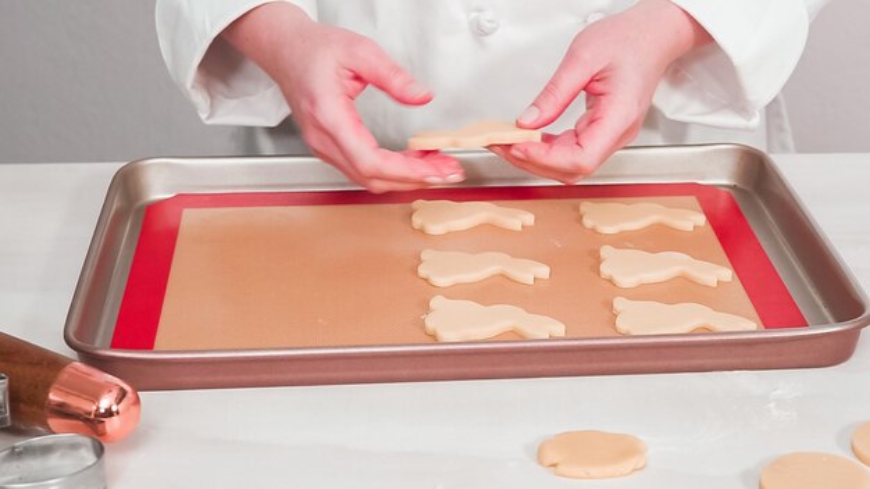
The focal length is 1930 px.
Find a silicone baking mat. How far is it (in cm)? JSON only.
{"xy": [378, 261], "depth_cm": 126.7}
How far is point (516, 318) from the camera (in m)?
1.174
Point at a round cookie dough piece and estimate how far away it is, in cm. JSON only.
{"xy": [592, 454], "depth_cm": 105.3}
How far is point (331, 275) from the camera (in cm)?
124.7
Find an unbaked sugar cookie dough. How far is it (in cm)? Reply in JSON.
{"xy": [484, 321], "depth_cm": 117.3}
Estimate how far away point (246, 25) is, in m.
1.372
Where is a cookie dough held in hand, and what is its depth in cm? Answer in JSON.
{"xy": [473, 136], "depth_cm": 125.4}
